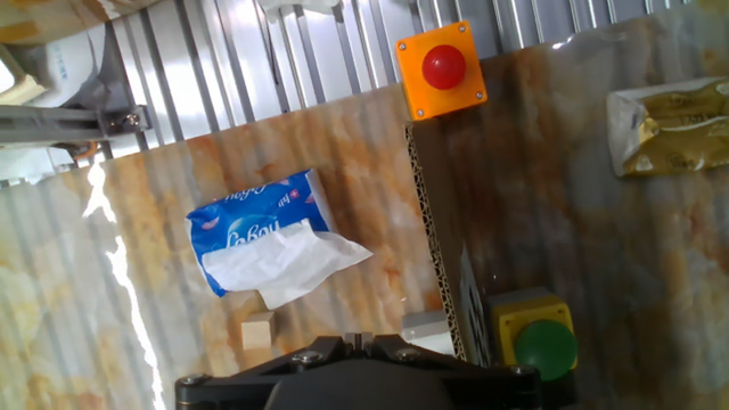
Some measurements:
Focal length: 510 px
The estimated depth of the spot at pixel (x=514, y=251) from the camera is 22.6 inches.
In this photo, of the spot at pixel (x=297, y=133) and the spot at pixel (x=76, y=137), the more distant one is the spot at pixel (x=297, y=133).
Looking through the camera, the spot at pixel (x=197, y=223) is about 21.1 inches away.
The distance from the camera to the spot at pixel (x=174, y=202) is 22.4 inches.
